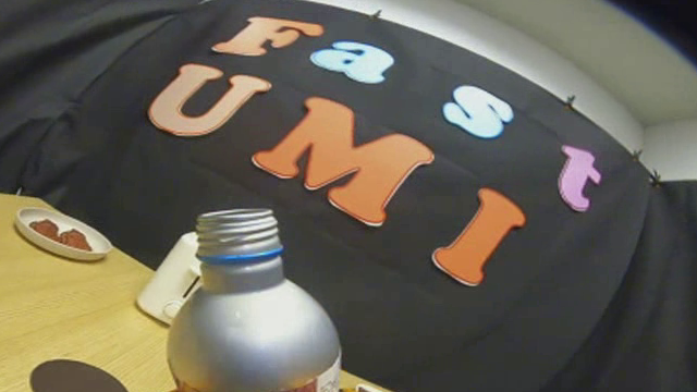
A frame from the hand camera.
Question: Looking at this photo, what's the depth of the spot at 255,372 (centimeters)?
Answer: About 9.0 cm

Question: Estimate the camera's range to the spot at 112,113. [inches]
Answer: About 31.5 in

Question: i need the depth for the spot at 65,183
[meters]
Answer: About 0.757 m

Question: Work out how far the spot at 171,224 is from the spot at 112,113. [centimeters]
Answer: About 41.1 cm

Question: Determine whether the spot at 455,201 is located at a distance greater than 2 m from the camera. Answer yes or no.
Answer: No

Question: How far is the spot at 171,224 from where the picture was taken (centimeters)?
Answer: About 77.4 cm

